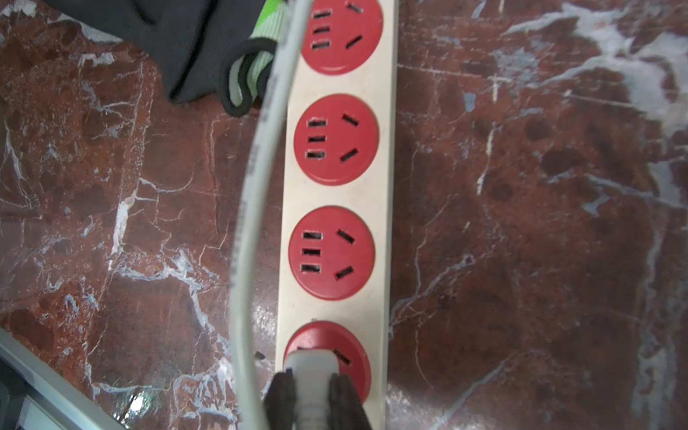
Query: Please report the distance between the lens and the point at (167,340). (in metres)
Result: around 0.171 metres
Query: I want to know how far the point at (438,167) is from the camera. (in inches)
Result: around 5.8 inches
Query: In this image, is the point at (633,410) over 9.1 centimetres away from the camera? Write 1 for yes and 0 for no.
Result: 1
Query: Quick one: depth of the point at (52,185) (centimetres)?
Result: around 19.9 centimetres
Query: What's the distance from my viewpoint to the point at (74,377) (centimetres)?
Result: around 18.4 centimetres
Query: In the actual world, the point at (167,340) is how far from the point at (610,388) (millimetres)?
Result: around 217 millimetres
